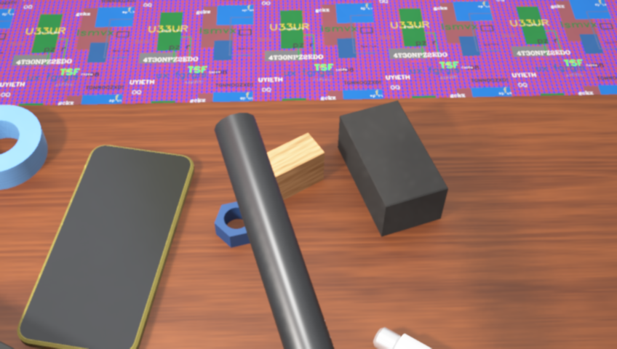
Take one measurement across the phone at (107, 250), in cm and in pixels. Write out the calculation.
Actual size ≈ 7.5 cm
Edges: (56, 235), (163, 268)
Apparent size = √((163 - 56)² + (268 - 235)²) = 112 px
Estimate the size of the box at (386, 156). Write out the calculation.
Actual size ≈ 8.7 cm
Edges: (364, 109), (420, 224)
Apparent size = √((420 - 364)² + (224 - 109)²) = 128 px
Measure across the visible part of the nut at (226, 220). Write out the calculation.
Actual size ≈ 2.8 cm
Edges: (222, 205), (235, 246)
Apparent size = √((235 - 222)² + (246 - 205)²) = 43 px
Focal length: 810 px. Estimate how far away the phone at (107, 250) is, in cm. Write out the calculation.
Depth = focal length · actual size / apparent size = 810 · 7.5 / 112 = 54.2 cm
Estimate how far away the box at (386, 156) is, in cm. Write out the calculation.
Depth = focal length · actual size / apparent size = 810 · 8.7 / 128 = 55.1 cm
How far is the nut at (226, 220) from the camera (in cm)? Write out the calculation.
Depth = focal length · actual size / apparent size = 810 · 2.8 / 43 = 52.7 cm
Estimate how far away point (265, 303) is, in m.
0.507
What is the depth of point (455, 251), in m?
0.531
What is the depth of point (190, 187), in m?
0.560
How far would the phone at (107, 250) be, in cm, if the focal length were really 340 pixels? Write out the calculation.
Depth = focal length · actual size / apparent size = 340 · 7.5 / 112 = 22.8 cm
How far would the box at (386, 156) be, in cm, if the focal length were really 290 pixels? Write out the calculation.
Depth = focal length · actual size / apparent size = 290 · 8.7 / 128 = 19.7 cm
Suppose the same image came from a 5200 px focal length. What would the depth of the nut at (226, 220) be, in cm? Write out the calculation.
Depth = focal length · actual size / apparent size = 5200 · 2.8 / 43 = 338.6 cm
